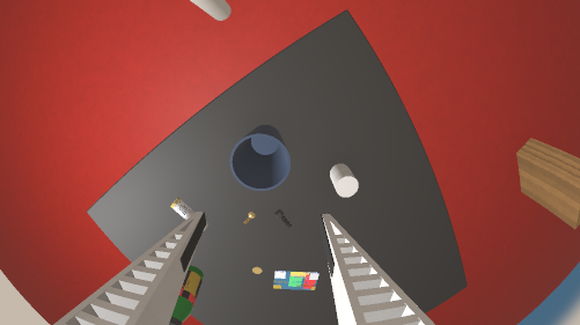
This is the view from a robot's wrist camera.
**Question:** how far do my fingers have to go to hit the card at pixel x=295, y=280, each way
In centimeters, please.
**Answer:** 4.1 cm to the right, 31.1 cm down, 25.0 cm forward

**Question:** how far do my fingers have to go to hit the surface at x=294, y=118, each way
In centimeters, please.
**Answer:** 3.0 cm to the right, 0.8 cm up, 25.1 cm forward

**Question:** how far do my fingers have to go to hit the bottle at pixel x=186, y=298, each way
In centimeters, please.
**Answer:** 15.3 cm to the left, 29.1 cm down, 16.8 cm forward

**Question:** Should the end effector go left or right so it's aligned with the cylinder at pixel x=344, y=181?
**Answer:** right

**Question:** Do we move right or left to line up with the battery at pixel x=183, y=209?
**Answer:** left

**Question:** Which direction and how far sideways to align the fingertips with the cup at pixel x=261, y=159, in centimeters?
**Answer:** 1.9 cm to the left

